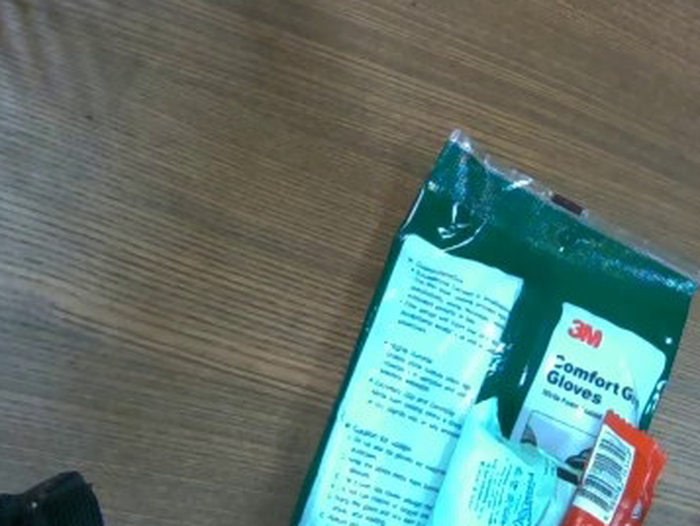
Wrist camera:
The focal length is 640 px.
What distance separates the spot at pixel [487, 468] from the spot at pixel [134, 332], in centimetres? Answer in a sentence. The vector from the spot at pixel [487, 468] to the spot at pixel [134, 332] has a length of 13.4 centimetres.
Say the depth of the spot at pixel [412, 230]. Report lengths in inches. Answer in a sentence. From where the picture was taken, the spot at pixel [412, 230] is about 10.0 inches away.
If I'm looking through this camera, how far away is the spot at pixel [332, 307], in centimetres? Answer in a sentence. Along the camera's viewing axis, the spot at pixel [332, 307] is 25.4 centimetres out.
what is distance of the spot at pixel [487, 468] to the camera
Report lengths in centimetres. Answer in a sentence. The spot at pixel [487, 468] appears at a camera distance of 21.6 centimetres.
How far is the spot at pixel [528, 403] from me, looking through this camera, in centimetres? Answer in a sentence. The estimated depth of the spot at pixel [528, 403] from the camera is 24.6 centimetres.
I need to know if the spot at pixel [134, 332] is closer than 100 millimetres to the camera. no
